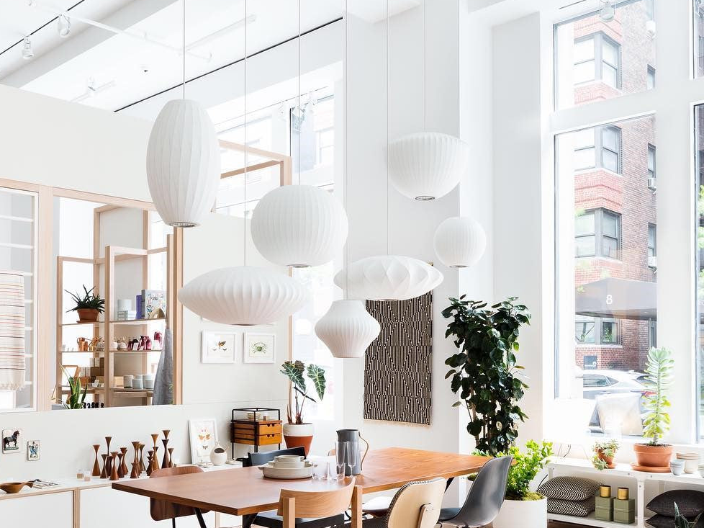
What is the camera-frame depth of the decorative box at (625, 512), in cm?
566.4
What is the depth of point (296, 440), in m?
6.711
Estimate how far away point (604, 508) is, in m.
5.762
